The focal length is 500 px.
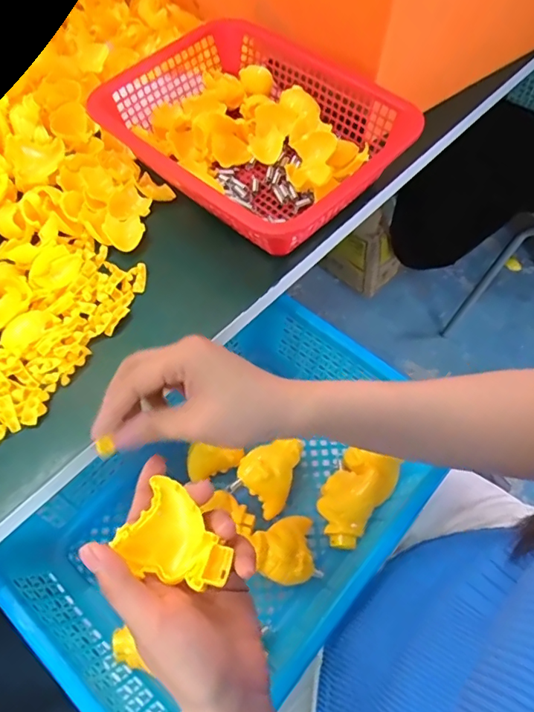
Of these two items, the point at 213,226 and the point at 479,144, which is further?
the point at 479,144

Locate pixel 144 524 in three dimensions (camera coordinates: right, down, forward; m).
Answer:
(-0.072, 0.099, 0.295)

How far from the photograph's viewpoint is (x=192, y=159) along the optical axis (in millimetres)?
542

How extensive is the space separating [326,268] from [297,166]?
0.904 metres

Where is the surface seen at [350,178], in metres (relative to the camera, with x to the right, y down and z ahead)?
(0.083, -0.176, 0.497)

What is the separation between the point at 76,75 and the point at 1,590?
22.33 inches

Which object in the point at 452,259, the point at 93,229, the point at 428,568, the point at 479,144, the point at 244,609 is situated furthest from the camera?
the point at 452,259

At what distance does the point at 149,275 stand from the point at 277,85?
0.277 meters

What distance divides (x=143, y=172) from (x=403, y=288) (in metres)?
1.042

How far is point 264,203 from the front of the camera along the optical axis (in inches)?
20.29

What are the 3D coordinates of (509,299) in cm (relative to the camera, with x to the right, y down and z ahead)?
(68.7, -15.9, 141.9)

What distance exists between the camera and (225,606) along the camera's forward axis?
0.291 meters

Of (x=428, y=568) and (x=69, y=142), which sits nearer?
(x=428, y=568)

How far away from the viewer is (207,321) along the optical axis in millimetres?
483

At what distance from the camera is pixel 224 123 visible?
524 mm

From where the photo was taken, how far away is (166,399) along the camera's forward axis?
0.357m

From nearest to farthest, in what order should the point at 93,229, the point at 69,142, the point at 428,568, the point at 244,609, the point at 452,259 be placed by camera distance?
the point at 244,609, the point at 428,568, the point at 93,229, the point at 69,142, the point at 452,259

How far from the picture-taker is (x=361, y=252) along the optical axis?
1264mm

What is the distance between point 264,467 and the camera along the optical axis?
457 millimetres

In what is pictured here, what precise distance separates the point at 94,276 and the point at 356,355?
0.258m

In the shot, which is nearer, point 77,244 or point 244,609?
point 244,609

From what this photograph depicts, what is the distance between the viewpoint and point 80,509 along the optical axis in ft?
1.572

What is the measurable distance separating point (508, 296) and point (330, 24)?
3.661 ft
